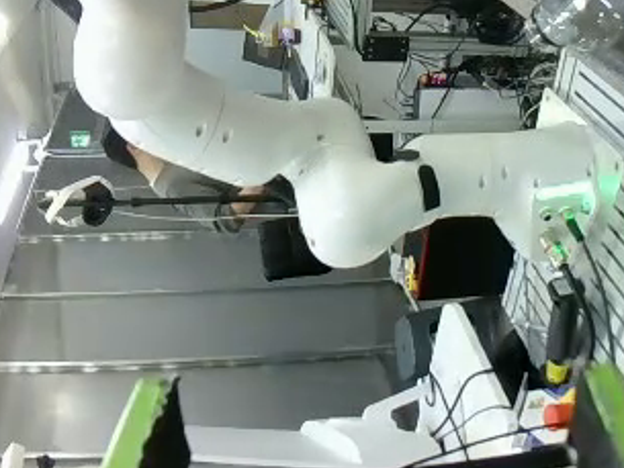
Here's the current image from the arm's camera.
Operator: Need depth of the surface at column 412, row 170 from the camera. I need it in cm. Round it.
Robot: From the lens, the surface at column 412, row 170 is about 88 cm away.
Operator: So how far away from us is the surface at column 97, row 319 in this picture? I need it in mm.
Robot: The surface at column 97, row 319 sits 4007 mm from the camera.
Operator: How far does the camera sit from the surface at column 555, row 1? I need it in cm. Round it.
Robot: In this image, the depth of the surface at column 555, row 1 is roughly 50 cm.
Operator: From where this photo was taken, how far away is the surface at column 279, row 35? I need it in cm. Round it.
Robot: From where the picture was taken, the surface at column 279, row 35 is about 306 cm away.
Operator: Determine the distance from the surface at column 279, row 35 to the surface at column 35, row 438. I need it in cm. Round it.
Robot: The direct distance between the surface at column 279, row 35 and the surface at column 35, row 438 works out to 230 cm.
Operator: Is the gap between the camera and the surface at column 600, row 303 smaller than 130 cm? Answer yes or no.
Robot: yes
